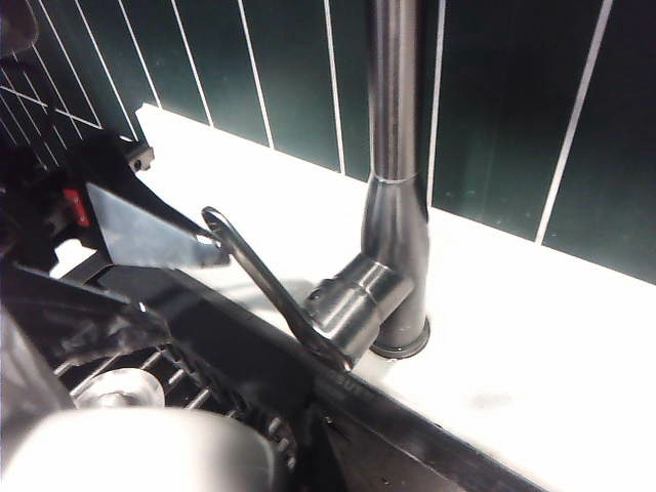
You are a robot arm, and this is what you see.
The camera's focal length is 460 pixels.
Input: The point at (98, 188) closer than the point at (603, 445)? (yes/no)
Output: yes
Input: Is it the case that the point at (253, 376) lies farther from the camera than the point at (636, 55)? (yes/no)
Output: yes
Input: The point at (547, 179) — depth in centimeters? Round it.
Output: 27
